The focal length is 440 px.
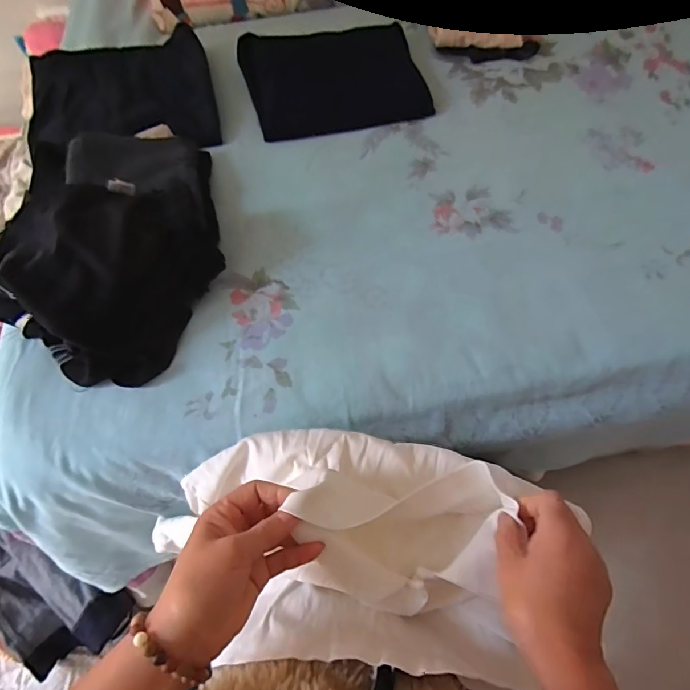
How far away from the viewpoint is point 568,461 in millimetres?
675

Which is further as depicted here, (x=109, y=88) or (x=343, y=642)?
(x=109, y=88)

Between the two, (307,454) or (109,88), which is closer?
(307,454)

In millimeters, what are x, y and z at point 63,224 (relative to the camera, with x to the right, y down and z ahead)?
(-328, -140, 514)

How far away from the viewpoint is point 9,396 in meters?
0.523

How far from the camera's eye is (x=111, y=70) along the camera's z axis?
0.785 meters

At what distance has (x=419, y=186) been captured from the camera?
69.4 centimetres

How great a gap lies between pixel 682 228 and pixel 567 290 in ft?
0.677

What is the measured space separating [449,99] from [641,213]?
0.384 m

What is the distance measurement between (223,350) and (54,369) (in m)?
0.200

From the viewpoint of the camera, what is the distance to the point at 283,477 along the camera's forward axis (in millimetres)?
453

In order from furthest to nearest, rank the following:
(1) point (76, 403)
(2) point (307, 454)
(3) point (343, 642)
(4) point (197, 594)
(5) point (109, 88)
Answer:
(5) point (109, 88) → (1) point (76, 403) → (2) point (307, 454) → (3) point (343, 642) → (4) point (197, 594)

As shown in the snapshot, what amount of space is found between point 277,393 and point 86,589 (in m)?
0.491

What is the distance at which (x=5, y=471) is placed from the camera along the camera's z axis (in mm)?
503

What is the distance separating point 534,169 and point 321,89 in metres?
0.383

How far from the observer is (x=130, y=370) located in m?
0.519

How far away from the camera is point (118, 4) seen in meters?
0.935

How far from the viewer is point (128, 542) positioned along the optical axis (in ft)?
1.978

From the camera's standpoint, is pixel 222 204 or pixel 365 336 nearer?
pixel 365 336

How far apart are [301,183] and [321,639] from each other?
607mm

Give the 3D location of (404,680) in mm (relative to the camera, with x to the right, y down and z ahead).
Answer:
(46, 259, 341)

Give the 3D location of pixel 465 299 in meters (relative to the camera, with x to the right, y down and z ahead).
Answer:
(0.157, -0.060, 0.578)

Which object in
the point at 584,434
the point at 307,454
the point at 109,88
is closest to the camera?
the point at 307,454
